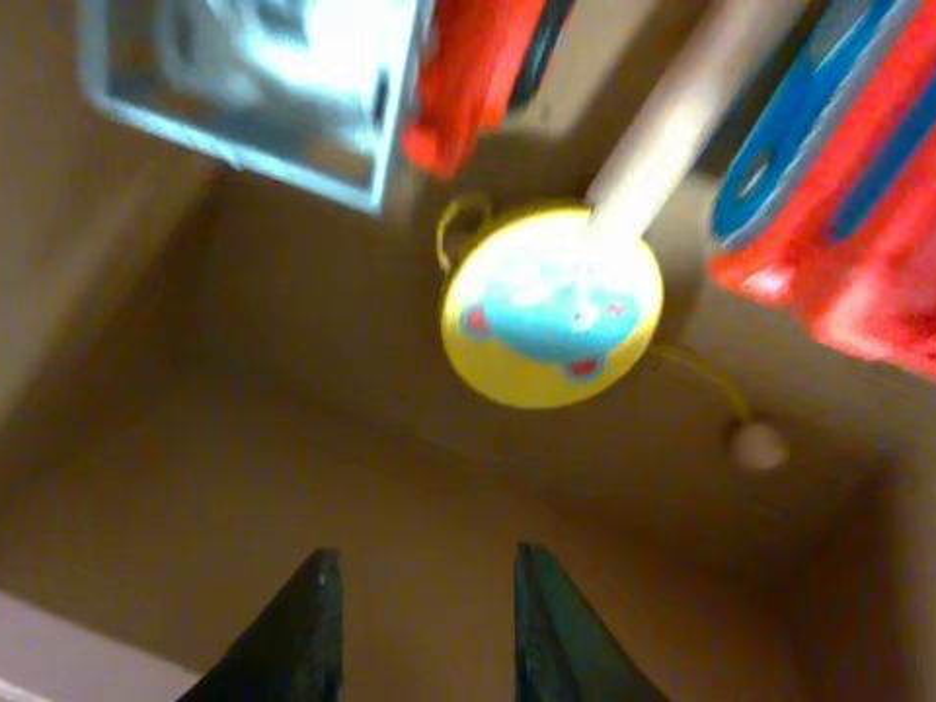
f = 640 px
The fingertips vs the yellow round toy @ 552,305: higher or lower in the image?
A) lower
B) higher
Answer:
A
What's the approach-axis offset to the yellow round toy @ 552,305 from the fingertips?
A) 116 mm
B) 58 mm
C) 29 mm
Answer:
B
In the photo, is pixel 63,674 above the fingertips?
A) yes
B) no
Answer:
B
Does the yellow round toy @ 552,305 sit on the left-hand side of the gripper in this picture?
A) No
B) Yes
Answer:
A
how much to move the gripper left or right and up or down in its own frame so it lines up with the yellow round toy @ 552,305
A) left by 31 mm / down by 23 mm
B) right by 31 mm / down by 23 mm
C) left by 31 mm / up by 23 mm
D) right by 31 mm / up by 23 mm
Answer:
D
